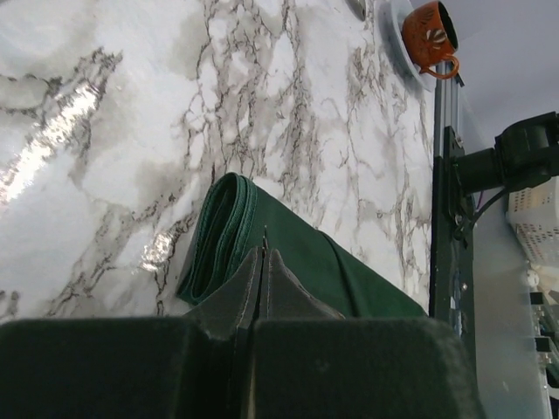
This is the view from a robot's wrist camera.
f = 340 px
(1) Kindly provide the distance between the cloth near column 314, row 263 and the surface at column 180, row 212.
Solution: 9.6 cm.
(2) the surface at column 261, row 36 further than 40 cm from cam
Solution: Nope.
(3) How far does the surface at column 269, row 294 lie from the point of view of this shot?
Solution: 9.2 cm.
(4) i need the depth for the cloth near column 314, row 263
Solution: 22.9 cm.
